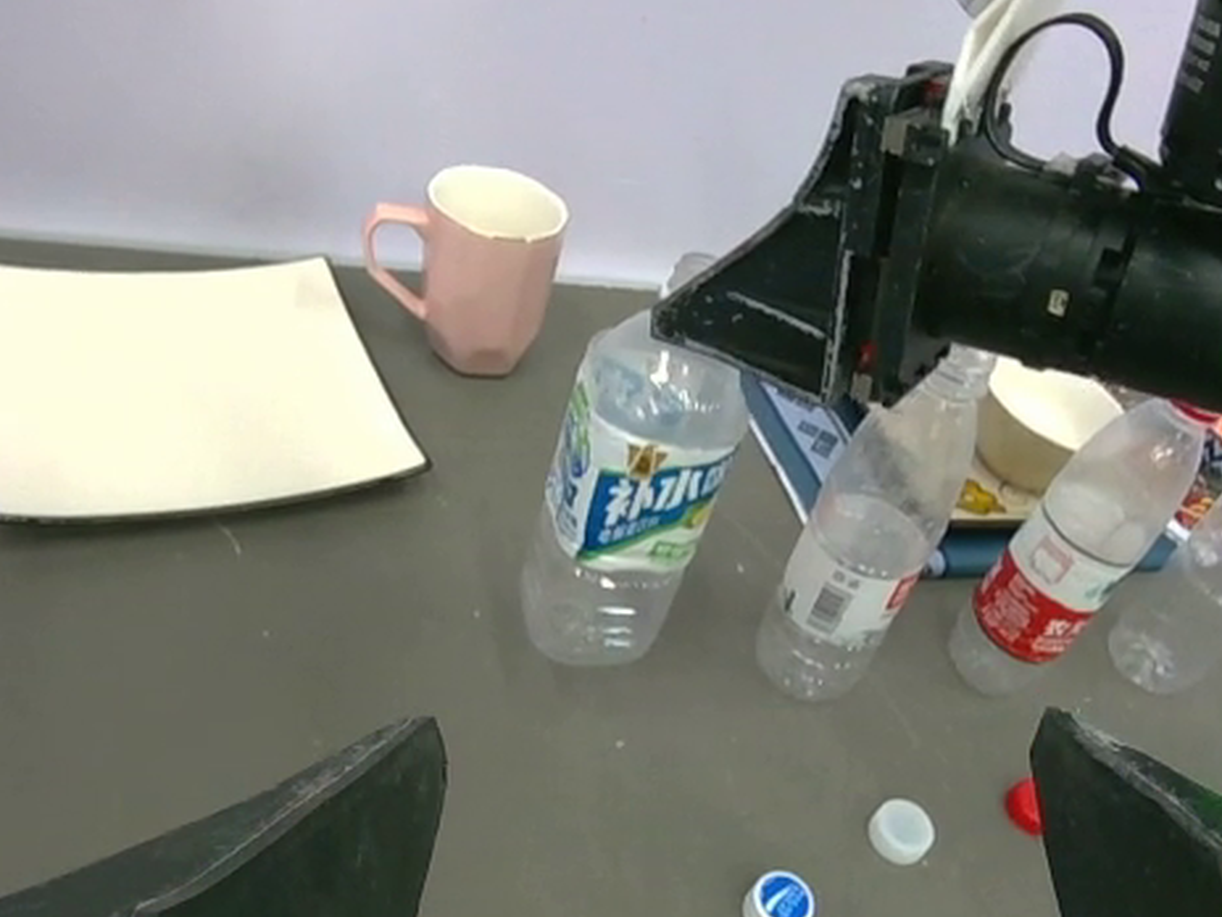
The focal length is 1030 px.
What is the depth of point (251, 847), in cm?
9.6
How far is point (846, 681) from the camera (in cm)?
57.6
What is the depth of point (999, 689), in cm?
62.4
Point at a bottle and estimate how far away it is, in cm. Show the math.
Position in the image: (875, 530)
Edge pixels: (822, 492), (933, 547)
Apparent size = √((933 − 822)² + (547 − 492)²) = 124 px
Actual size ≈ 6.0 cm
Depth = focal length × actual size ÷ apparent size = 1030 × 6.0 ÷ 124 = 49.8 cm
